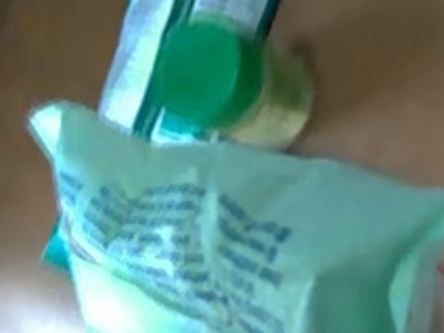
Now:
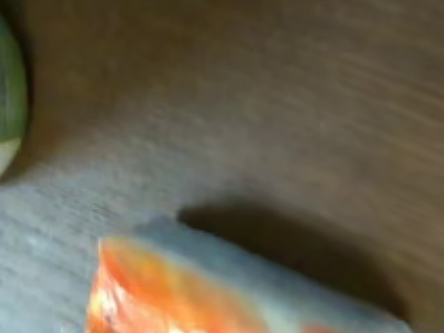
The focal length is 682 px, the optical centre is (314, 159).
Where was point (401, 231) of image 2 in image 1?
out of view
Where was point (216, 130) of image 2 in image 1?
[402, 112]
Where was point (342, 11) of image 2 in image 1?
out of view
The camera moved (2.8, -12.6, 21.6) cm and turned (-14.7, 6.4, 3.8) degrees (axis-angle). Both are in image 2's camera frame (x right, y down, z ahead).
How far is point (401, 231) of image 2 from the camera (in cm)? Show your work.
In image 1: out of view, so can't triangulate
Depth ≈ 15.7 cm
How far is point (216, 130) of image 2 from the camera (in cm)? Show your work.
In image 1: (402, 112)
Lens distortion: small
Without the rotation = (402, 112) rotated by (14.7, -6.4, -3.8) degrees = (318, -74)
Parallax in y = -74 - 130 = -204 px
Pixels from centre = -74 - 159 = -233 px
Depth = (focal length * move down - pixels from centre * move ahead) / parallax = (682 * (-12.6) - (-233) * 21.6) / (-204) = (-8593.2 - (-5032.8)) / (-204) = -3560.4 / (-204) = 17.5 cm
